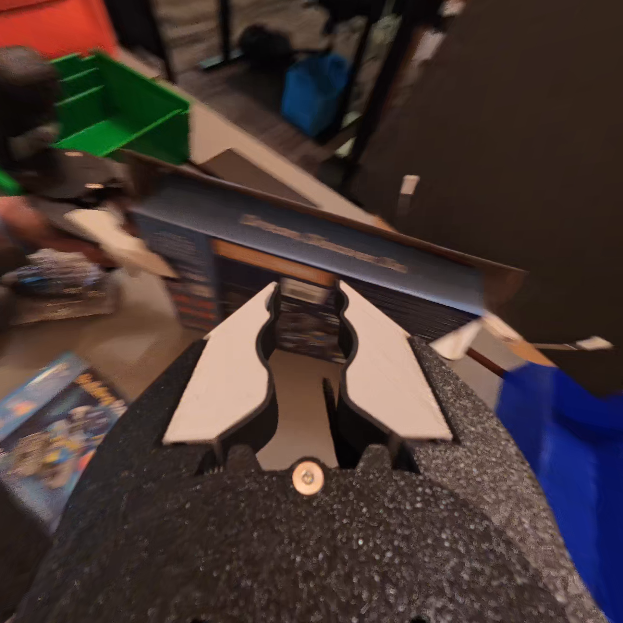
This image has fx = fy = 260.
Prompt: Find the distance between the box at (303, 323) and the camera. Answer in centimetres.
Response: 31.6 cm

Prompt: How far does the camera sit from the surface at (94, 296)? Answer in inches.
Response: 14.5 in

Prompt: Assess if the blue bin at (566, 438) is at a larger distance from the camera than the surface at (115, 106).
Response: no

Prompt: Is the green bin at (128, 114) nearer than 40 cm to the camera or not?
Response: no

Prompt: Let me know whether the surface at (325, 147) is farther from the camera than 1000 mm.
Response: yes

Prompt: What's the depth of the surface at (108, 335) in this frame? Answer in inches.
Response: 14.3 in

